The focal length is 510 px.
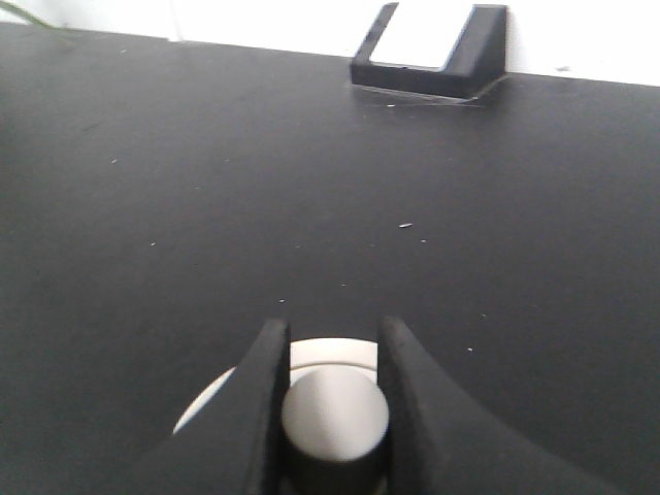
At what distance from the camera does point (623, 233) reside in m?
0.306

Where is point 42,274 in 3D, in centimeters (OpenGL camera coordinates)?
(-19.2, -3.0, -34.4)

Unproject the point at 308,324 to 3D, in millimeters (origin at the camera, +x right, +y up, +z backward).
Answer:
(-11, -51, -274)

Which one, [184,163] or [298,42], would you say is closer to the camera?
[184,163]

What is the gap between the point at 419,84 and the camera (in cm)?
52.9

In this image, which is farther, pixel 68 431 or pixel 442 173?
pixel 442 173

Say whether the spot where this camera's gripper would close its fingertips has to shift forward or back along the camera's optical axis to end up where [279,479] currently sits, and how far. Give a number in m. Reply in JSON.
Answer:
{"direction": "back", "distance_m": 0.018}

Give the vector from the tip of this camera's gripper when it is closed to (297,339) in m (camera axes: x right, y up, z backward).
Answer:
(-0.017, -0.027, -0.145)

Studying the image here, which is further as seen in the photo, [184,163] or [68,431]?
[184,163]

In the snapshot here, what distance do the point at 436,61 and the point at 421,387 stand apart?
1.580 ft

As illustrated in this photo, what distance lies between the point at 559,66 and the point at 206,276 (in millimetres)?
421

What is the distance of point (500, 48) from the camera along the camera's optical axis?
0.532 m

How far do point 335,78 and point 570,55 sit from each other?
254 millimetres

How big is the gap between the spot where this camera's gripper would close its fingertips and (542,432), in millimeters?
132

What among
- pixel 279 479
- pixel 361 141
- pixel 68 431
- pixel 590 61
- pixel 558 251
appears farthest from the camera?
pixel 590 61

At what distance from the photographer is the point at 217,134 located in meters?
0.515

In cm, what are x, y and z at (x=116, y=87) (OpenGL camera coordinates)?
(-29.0, 19.4, -69.9)

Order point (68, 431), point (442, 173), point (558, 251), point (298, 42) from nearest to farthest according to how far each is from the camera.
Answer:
1. point (68, 431)
2. point (558, 251)
3. point (442, 173)
4. point (298, 42)

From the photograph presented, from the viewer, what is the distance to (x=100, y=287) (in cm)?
32.5

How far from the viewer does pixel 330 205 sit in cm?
37.3

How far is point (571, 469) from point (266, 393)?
4.7cm

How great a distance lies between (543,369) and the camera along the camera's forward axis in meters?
0.233

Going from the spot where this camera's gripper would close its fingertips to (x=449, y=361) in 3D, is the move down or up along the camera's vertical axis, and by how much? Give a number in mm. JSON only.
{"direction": "down", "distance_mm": 32}

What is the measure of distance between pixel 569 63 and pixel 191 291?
43.6 centimetres

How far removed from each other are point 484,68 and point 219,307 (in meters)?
0.371

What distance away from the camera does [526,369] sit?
0.234m

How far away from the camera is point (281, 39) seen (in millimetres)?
747
